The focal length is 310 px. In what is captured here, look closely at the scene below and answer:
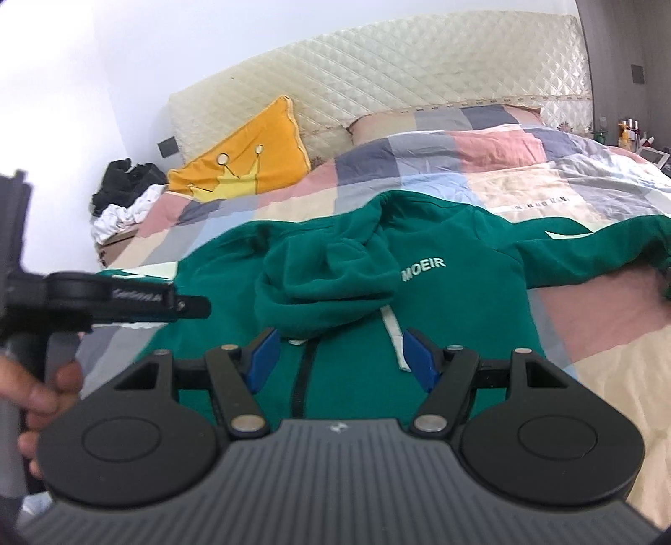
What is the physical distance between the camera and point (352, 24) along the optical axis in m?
0.958

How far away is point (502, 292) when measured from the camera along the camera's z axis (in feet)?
1.065

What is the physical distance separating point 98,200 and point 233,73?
2.898 feet

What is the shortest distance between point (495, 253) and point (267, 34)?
48.61 inches

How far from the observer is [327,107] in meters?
1.080

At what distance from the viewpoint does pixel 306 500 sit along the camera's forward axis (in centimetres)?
3.7

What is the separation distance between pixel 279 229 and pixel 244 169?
1.971 ft

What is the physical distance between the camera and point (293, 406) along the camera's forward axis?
0.289m

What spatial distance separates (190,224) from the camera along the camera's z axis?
3.012ft

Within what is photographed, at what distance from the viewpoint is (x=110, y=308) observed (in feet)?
0.443

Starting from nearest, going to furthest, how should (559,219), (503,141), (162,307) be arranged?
(162,307), (559,219), (503,141)

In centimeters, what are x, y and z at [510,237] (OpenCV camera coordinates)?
(27.7, -3.7, 46.0)

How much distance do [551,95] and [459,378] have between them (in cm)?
132.3

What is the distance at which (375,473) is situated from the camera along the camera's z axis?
0.143 feet

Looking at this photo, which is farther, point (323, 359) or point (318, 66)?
point (318, 66)

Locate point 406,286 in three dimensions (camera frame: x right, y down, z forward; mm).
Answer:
(89, 37, 423)

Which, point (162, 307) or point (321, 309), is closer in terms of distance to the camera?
point (162, 307)

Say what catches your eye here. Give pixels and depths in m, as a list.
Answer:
- quilted cream headboard (378, 83): 1.012 m
- white drawstring (394, 330): 0.348 m
